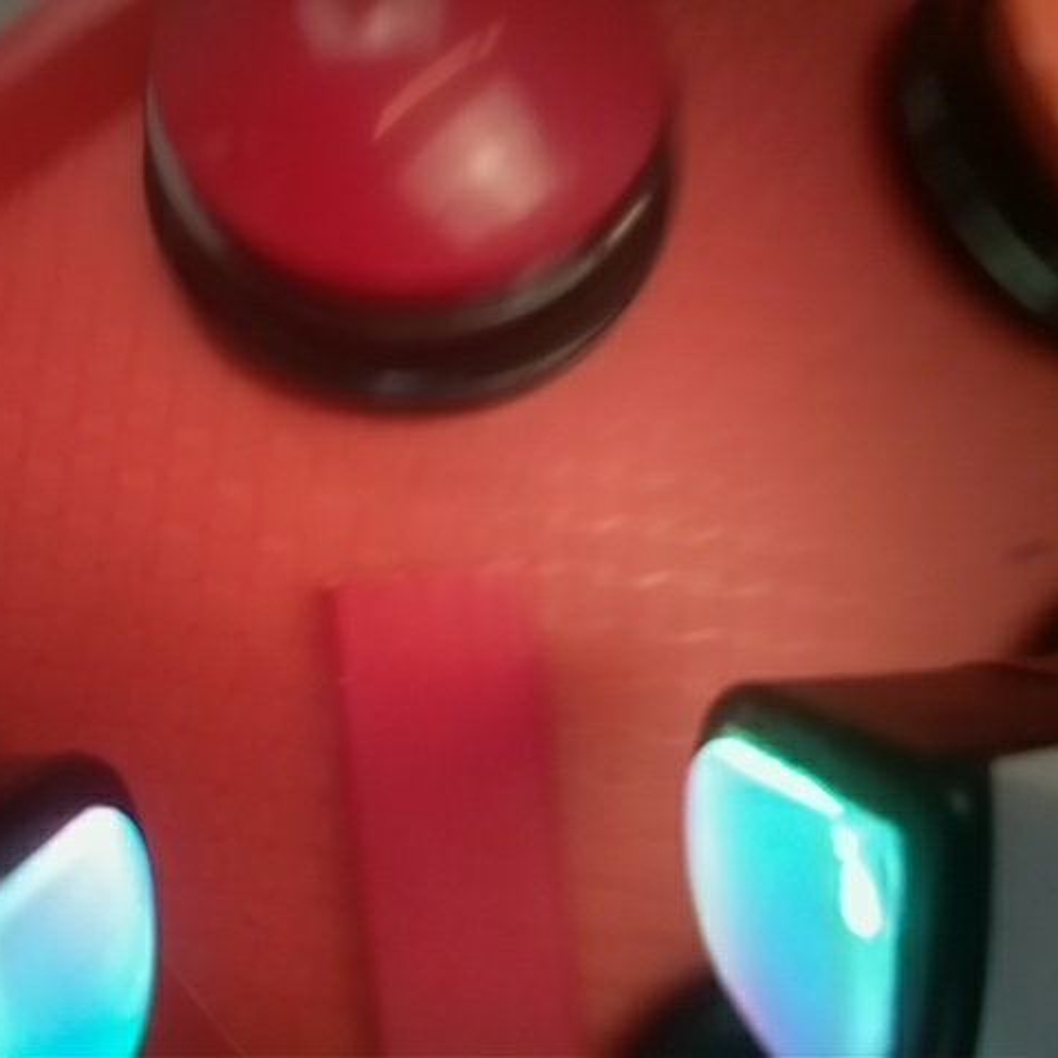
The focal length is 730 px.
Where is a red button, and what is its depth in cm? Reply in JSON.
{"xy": [391, 148], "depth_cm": 9.2}
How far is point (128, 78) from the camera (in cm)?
11.9
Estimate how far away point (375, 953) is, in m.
0.100
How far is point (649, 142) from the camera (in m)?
0.096
